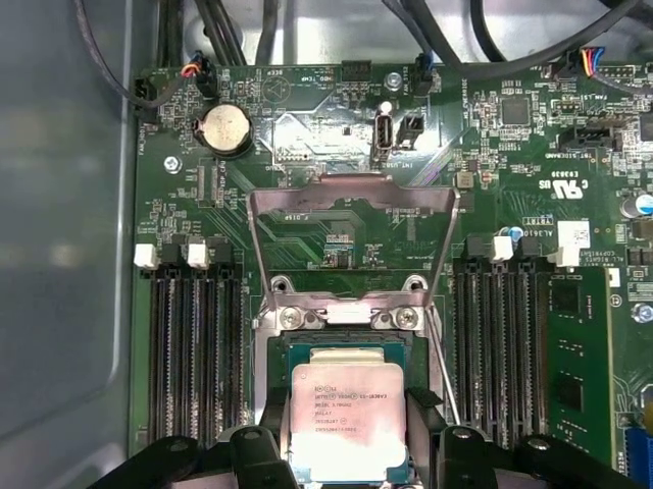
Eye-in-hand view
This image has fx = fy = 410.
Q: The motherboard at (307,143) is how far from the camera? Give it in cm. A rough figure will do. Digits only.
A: 17
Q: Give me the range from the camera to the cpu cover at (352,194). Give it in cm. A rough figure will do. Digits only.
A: 17
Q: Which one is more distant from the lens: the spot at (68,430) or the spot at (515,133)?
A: spot at (515,133)
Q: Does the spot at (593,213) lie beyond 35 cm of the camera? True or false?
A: false
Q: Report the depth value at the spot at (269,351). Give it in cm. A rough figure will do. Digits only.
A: 16
